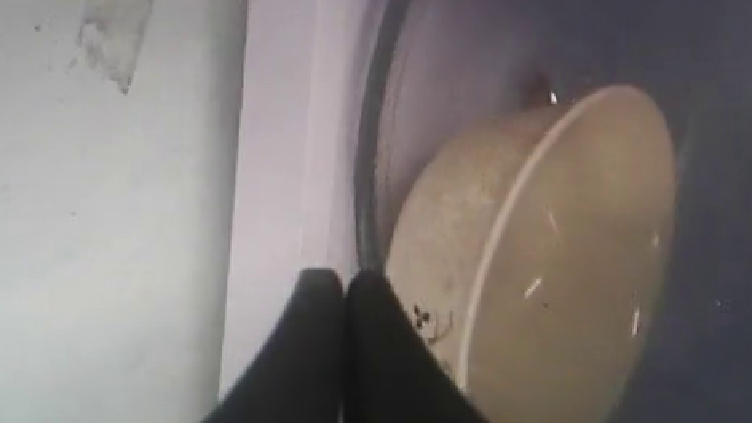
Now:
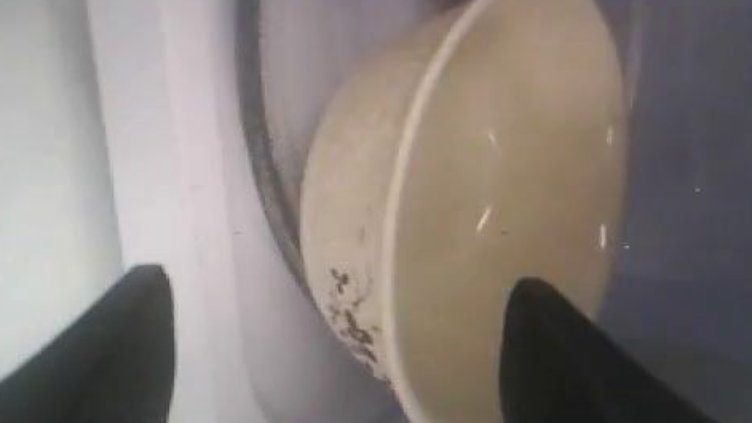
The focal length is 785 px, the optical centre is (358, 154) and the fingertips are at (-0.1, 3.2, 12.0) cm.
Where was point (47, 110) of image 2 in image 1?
[190, 118]
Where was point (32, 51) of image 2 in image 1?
[190, 67]
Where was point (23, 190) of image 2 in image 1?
[158, 182]
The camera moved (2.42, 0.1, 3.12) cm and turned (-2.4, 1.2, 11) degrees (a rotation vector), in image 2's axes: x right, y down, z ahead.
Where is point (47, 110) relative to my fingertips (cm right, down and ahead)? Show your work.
Match in image 1: (190, 118)
Lens distortion: small
With the camera's turn undone = (190, 118) rotated by (2.4, -1.2, -11) degrees = (166, 119)
Disparity in x = 166 - 47 = 119 px
Pixels from centre = 166 - 358 = -192 px
Depth = (focal length * move right - pixels from centre * move ahead) / disparity = (785 * 2.42 - (-192) * 3.12) / 119 = (1899.7 - (-599.04)) / 119 = 2498.74 / 119 = 21.0 cm
Right of the camera = (x - centre x) * depth / focal length = (47 - 358) * 21.0 / 785 = -8.3 cm
Down from the camera = (y - centre y) * depth / focal length = (110 - 154) * 21.0 / 785 = -1.2 cm
Offset = (right, down, depth) - fingertips = (-8.3, -1.2, 21.0) - (-0.1, 3.2, 12.0) = (-8.2, -4.4, 9.0) cm
Would closing now pinch that exact spot? no
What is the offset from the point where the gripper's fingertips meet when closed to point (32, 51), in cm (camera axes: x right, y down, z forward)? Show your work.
Match in image 1: (190, 67)
Lens distortion: small
With the camera's turn undone = (190, 67) rotated by (2.4, -1.2, -11) degrees = (155, 69)
Disparity in x = 155 - 32 = 123 px
Pixels from centre = 155 - 358 = -203 px
Depth = (focal length * move right - pixels from centre * move ahead) / disparity = (785 * 2.42 - (-203) * 3.12) / 123 = (1899.7 - (-633.36)) / 123 = 2533.06 / 123 = 20.6 cm
Right of the camera = (x - centre x) * depth / focal length = (32 - 358) * 20.6 / 785 = -8.6 cm
Down from the camera = (y - centre y) * depth / focal length = (51 - 154) * 20.6 / 785 = -2.7 cm
Offset = (right, down, depth) - fingertips = (-8.6, -2.7, 20.6) - (-0.1, 3.2, 12.0) = (-8.5, -5.9, 8.6) cm
Would closing now pinch that exact spot? no
